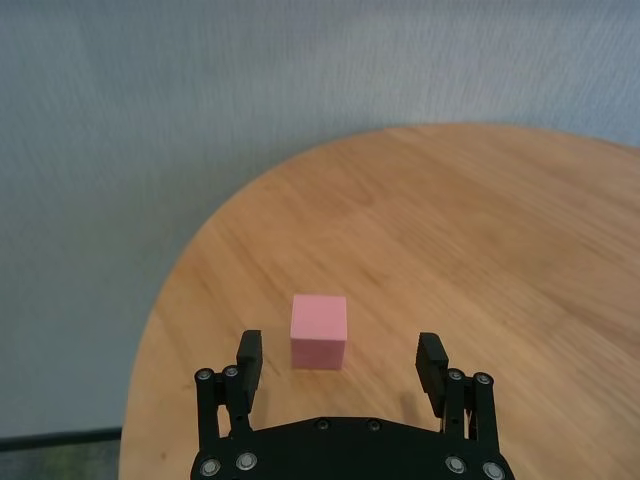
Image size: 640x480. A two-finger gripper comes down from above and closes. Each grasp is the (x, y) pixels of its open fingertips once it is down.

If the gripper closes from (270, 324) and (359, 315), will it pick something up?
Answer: Yes

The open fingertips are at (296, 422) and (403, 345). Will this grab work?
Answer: No

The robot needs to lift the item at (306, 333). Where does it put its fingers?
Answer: [[274, 339], [362, 342]]

